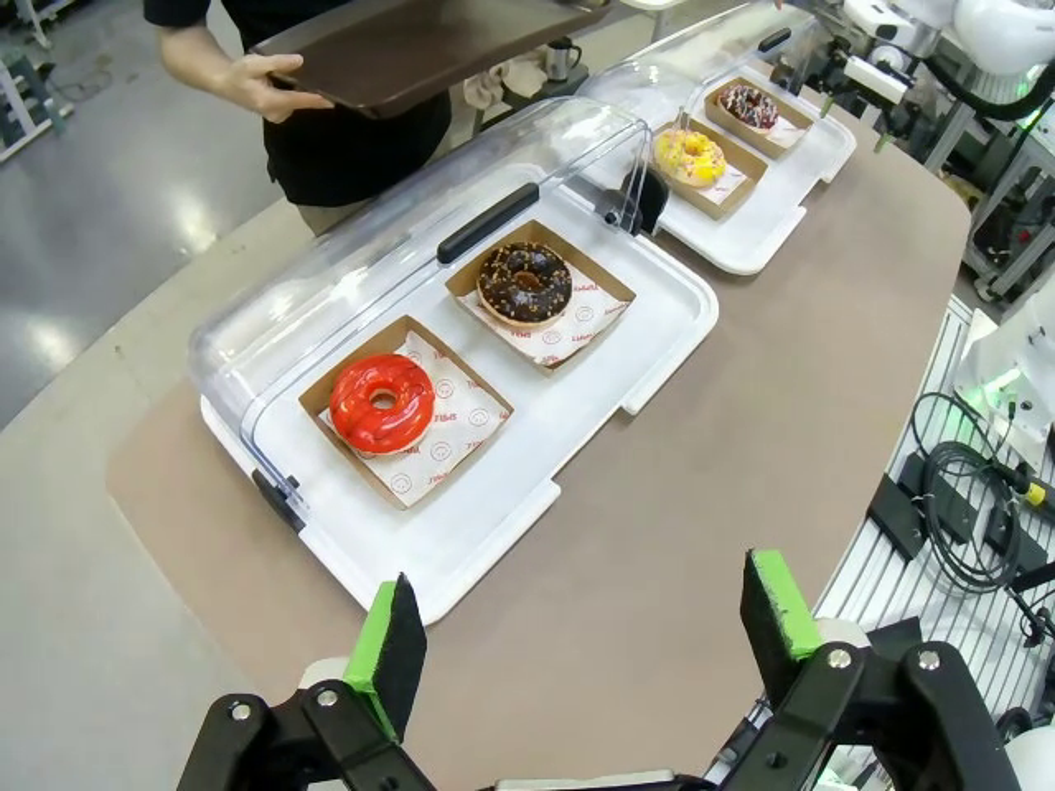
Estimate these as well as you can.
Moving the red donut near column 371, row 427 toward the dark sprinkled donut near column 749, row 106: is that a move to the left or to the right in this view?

Right

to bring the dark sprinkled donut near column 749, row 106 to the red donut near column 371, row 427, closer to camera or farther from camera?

Closer

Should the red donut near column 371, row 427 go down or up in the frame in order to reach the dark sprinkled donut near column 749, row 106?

Up

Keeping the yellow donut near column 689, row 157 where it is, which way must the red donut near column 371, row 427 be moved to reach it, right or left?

Right

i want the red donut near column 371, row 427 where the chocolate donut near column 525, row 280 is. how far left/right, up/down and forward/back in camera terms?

12.6 cm right, 13.9 cm up and 8.9 cm forward

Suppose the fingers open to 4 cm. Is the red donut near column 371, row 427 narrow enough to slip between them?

No

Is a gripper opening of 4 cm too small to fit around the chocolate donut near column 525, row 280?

Yes

